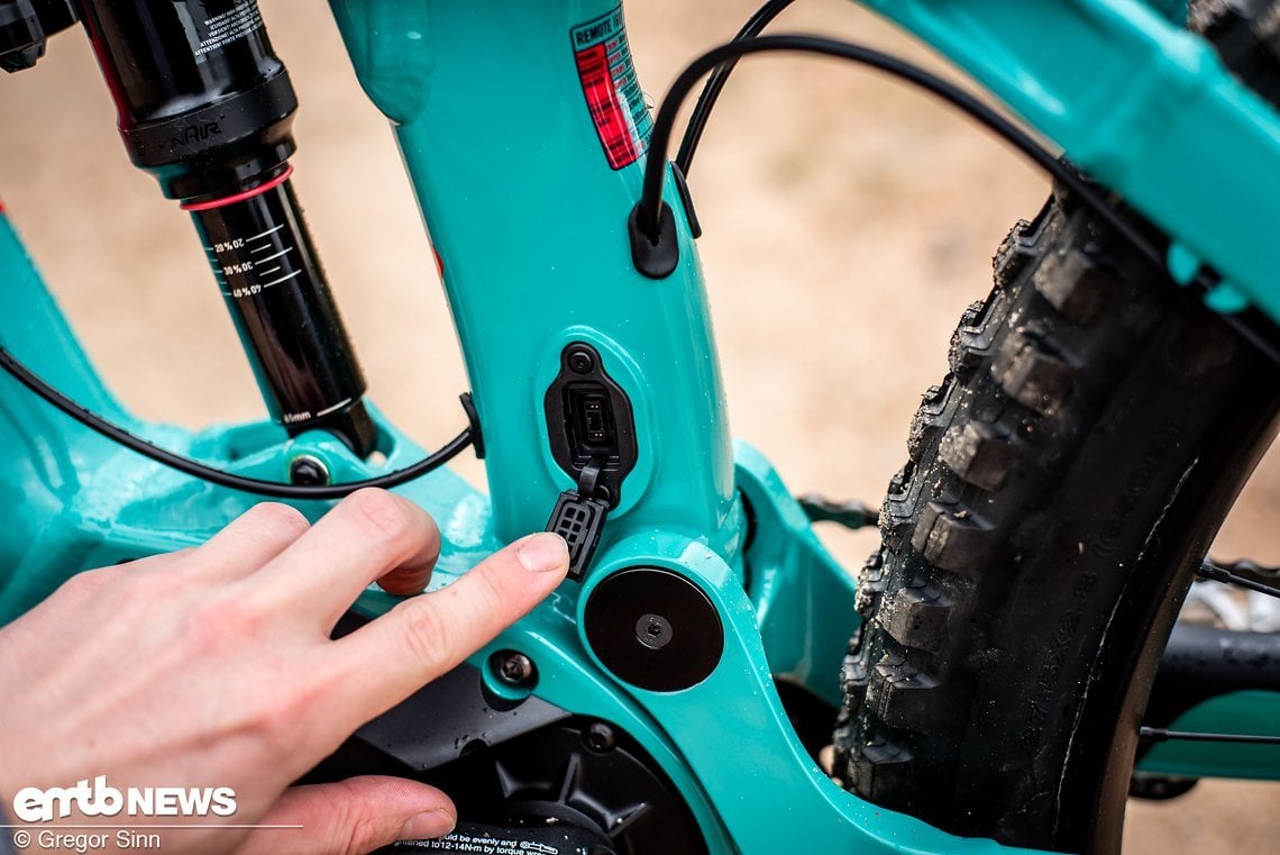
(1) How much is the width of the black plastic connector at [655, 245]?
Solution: 1.5 centimeters
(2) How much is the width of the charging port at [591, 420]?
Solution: 2.9 centimeters
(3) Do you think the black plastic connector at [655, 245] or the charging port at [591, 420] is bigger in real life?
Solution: the charging port
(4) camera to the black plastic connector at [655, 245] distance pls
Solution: 55.4 centimeters
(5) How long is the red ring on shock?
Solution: 3.9 centimeters
